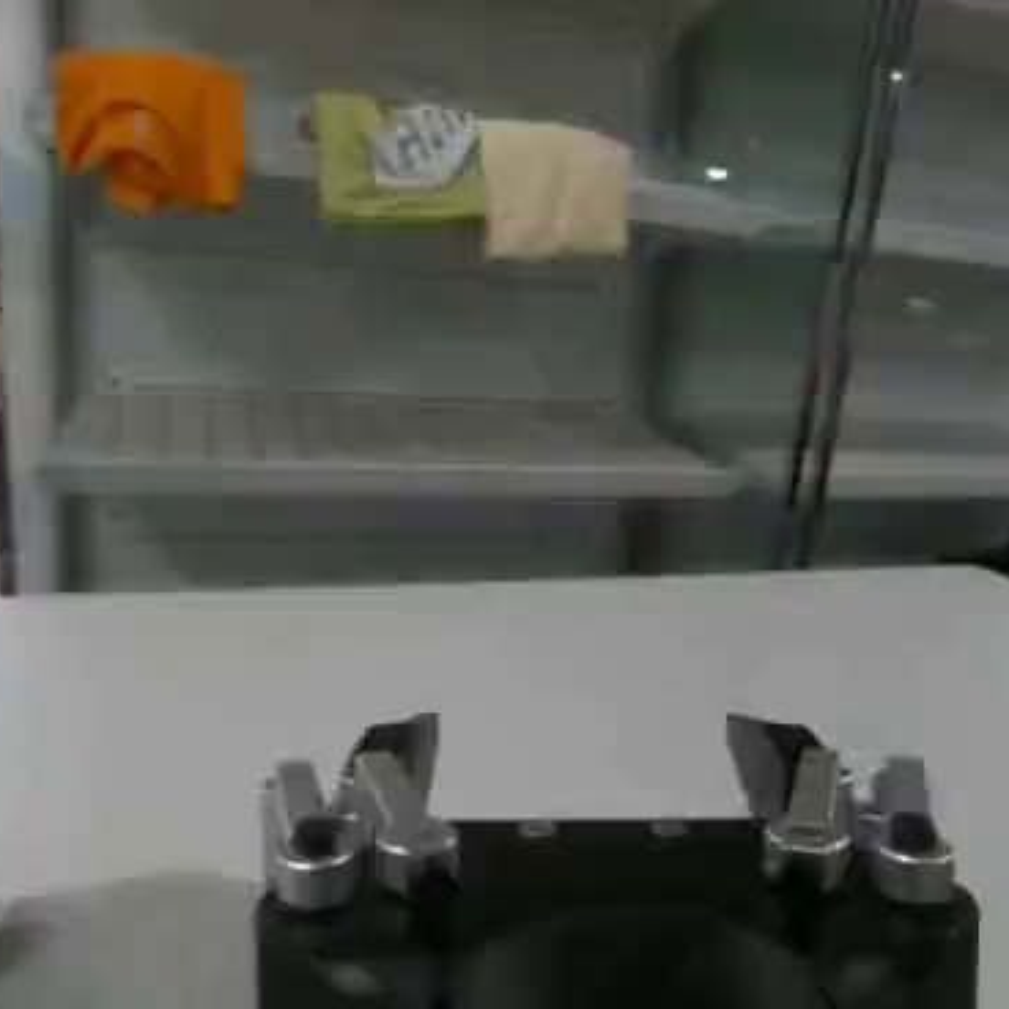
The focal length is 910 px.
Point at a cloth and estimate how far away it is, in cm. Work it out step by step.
Position in the image: (149, 105)
Edge pixels: (58, 132), (242, 132)
Span in pixels = 242 − 58 = 184 px
True span ≈ 17.9 cm
Distance = focal length × true span ÷ span in pixels = 910 × 17.9 ÷ 184 = 88.5 cm
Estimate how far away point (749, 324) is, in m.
1.305
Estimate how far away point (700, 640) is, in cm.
56.2
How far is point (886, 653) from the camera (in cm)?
57.6
